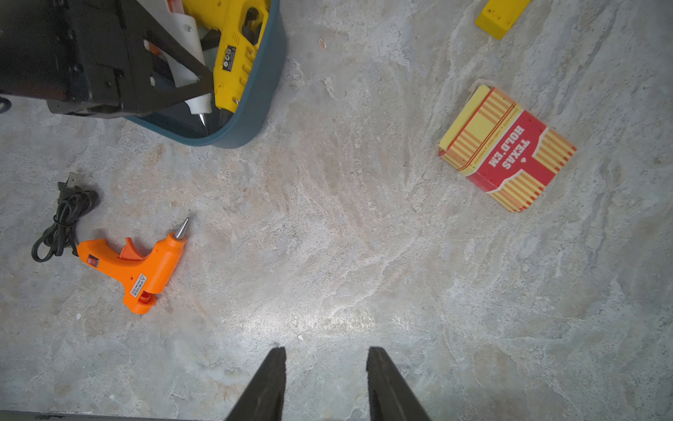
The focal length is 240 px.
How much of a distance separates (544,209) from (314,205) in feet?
0.763

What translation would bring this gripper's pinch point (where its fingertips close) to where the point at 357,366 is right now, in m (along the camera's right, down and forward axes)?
(0.034, 0.101, 0.173)

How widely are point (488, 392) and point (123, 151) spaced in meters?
0.499

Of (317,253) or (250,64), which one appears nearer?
(250,64)

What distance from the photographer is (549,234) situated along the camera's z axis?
9.23 inches

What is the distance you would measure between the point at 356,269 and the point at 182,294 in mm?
219

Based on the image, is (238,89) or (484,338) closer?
(238,89)

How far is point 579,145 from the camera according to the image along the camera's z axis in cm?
22.7

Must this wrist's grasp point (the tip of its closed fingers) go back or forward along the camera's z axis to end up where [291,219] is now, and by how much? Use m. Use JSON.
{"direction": "forward", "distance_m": 0.175}

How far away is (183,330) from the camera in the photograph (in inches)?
11.70

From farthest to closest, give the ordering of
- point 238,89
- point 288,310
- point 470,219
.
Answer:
point 288,310, point 470,219, point 238,89

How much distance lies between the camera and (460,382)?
9.98 inches

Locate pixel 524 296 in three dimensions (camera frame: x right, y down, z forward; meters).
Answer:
(0.202, 0.070, 0.241)

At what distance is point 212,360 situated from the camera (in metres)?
0.293

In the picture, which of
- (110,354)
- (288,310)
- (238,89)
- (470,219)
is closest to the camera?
(238,89)

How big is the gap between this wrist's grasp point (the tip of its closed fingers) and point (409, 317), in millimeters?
191

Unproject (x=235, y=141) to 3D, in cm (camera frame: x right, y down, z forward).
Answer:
(-9.3, -7.7, 24.1)

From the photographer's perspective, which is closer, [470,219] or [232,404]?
[470,219]

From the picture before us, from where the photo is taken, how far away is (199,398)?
298 millimetres

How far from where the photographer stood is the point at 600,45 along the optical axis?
0.221 m

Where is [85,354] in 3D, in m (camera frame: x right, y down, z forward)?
(-0.330, 0.168, 0.321)

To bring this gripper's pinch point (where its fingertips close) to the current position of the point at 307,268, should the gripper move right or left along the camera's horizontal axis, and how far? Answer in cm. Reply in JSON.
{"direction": "left", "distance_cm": 2.2}

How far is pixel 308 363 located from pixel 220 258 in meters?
0.157

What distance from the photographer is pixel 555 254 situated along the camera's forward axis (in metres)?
0.235

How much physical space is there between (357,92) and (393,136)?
0.192 ft

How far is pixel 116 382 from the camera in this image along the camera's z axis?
1.034 feet

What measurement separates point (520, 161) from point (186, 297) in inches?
15.30
